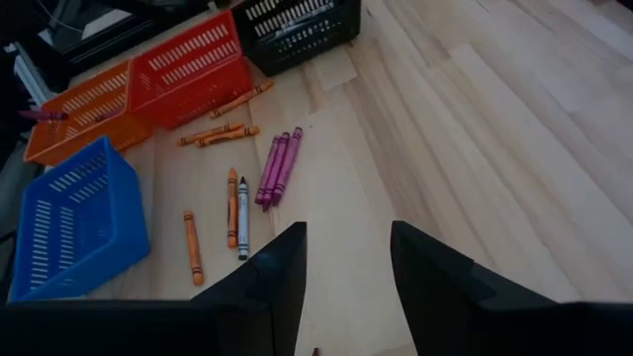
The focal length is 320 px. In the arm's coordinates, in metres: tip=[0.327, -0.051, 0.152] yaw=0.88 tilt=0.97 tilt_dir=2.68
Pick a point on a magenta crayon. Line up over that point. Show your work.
Magenta crayon: at (298, 134)
Going straight down, the gripper lands at: (399, 315)
Error right in the image ≈ -0.083 m
Error up in the image ≈ 0.183 m
Image right, in the arm's axes = (cos(yaw), sin(yaw)) = (cos(0.88), sin(0.88)) = (0.637, 0.771)
Image up, in the arm's axes = (-sin(yaw), cos(yaw)) = (-0.771, 0.637)
Move = error right × image right + error up × image up = -0.083 × (0.637, 0.771) + 0.183 × (-0.771, 0.637) = (-0.194, 0.053) m
Target = tip + move = (0.327, -0.051) + (-0.194, 0.053) = (0.133, 0.002) m
Length of the move = √((-0.194)² + 0.053²) = 0.201 m
Lined up before the move (within 0.02 m)? 0.201 ≥ 0.02, so no
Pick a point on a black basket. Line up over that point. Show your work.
Black basket: at (309, 24)
Going straight down, the gripper lands at: (399, 315)
Error right in the image ≈ -0.055 m
Error up in the image ≈ 0.296 m
Image right, in the arm's axes = (cos(yaw), sin(yaw)) = (cos(0.88), sin(0.88)) = (0.637, 0.771)
Image up, in the arm's axes = (-sin(yaw), cos(yaw)) = (-0.771, 0.637)
Move = error right × image right + error up × image up = -0.055 × (0.637, 0.771) + 0.296 × (-0.771, 0.637) = (-0.263, 0.146) m
Target = tip + move = (0.327, -0.051) + (-0.263, 0.146) = (0.064, 0.095) m
Length of the move = √((-0.263)² + 0.146²) = 0.301 m
Lined up before the move (within 0.02 m)? 0.301 ≥ 0.02, so no
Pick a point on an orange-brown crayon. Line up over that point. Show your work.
Orange-brown crayon: at (190, 226)
Going straight down, the gripper lands at: (399, 315)
Error right in the image ≈ -0.197 m
Error up in the image ≈ 0.093 m
Image right, in the arm's axes = (cos(yaw), sin(yaw)) = (cos(0.88), sin(0.88)) = (0.637, 0.771)
Image up, in the arm's axes = (-sin(yaw), cos(yaw)) = (-0.771, 0.637)
Move = error right × image right + error up × image up = -0.197 × (0.637, 0.771) + 0.093 × (-0.771, 0.637) = (-0.197, -0.093) m
Target = tip + move = (0.327, -0.051) + (-0.197, -0.093) = (0.130, -0.144) m
Length of the move = √((-0.197)² + (-0.093)²) = 0.218 m
Lined up before the move (within 0.02 m)? 0.218 ≥ 0.02, so no
